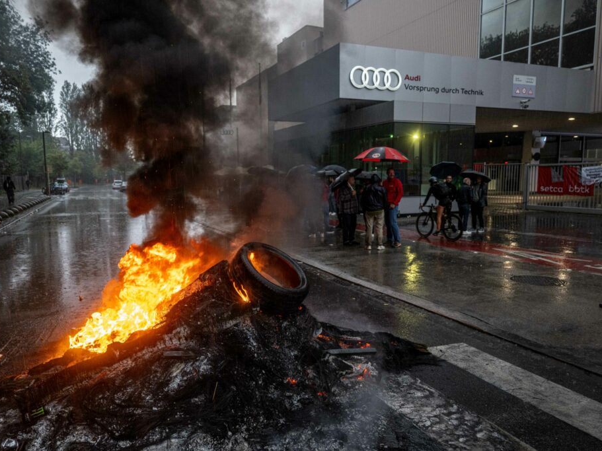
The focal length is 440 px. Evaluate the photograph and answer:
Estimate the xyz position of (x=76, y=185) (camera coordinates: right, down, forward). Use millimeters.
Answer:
(-39485, -7099, 75929)

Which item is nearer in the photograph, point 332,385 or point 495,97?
point 332,385

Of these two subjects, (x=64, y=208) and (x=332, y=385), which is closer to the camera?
(x=332, y=385)

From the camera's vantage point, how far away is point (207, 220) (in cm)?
1572

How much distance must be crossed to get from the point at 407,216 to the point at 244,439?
14972mm

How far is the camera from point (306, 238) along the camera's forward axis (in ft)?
40.3

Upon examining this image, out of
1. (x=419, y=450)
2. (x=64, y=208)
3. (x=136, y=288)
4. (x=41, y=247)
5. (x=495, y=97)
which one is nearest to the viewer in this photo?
(x=419, y=450)

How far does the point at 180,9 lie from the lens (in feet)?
20.0

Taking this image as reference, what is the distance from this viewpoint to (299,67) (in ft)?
58.0

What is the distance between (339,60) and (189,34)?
9928 mm

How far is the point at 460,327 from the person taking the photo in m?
5.19

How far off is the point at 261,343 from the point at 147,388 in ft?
3.00

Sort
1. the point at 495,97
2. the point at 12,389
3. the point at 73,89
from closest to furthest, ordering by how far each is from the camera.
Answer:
the point at 12,389
the point at 73,89
the point at 495,97

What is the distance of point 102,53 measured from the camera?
5.67 m

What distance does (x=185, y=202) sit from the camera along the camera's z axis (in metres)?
6.80

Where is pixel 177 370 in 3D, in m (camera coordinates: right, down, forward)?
(-0.95, 1.11, 3.32)

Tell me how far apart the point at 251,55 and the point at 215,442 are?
6523 mm

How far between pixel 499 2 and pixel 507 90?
21.9ft

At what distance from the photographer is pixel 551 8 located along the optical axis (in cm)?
2045

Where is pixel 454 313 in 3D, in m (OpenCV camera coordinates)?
(1.93, 1.11, 5.57)

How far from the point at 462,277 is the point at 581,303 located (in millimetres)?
1843

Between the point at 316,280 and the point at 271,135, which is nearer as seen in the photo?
the point at 316,280

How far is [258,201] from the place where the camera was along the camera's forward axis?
529 inches
